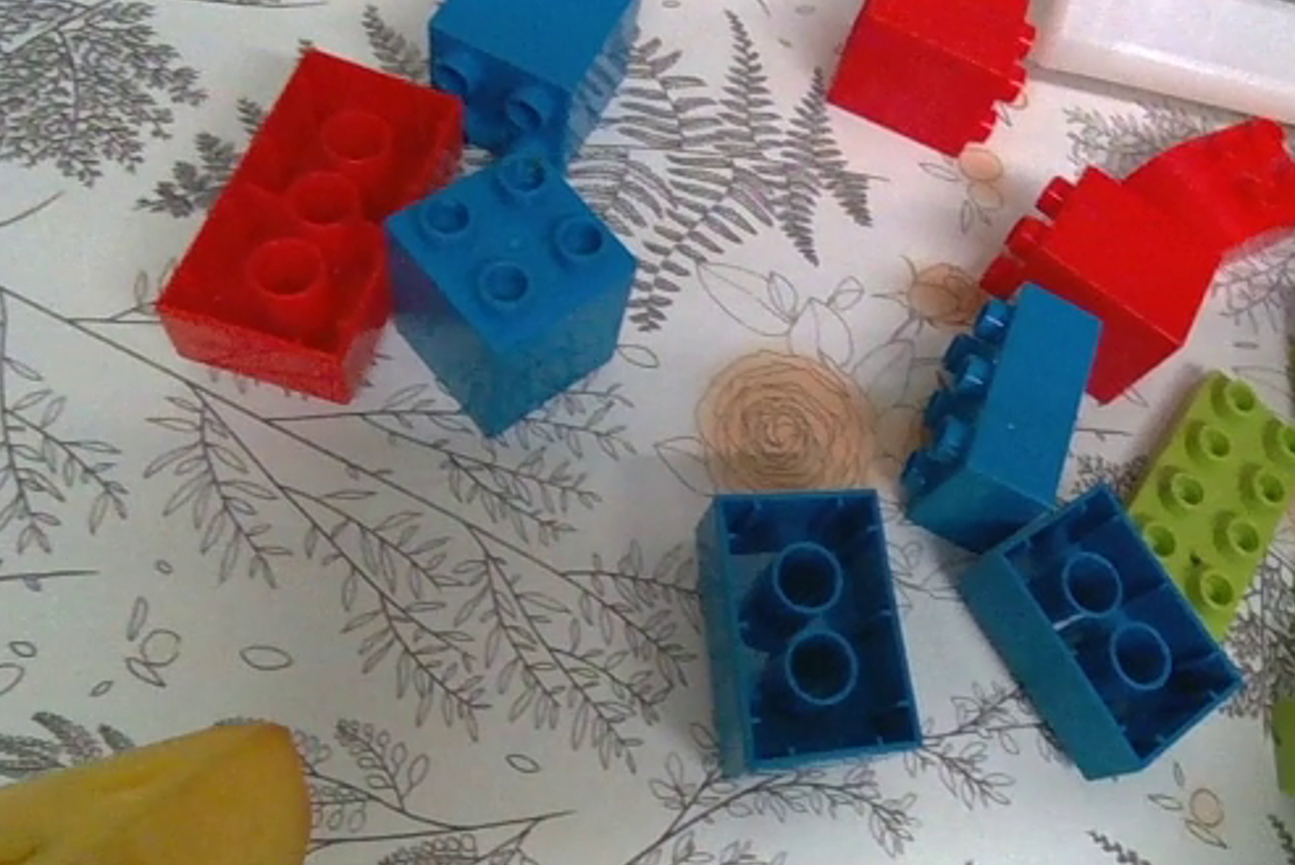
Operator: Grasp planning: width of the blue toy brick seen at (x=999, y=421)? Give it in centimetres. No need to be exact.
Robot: I'd put it at 3 centimeters.
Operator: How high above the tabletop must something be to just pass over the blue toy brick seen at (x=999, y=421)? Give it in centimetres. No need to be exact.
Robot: It reaches 3 centimeters.
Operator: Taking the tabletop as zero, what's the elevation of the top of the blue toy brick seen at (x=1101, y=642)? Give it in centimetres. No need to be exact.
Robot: Its top is 2 centimeters up.
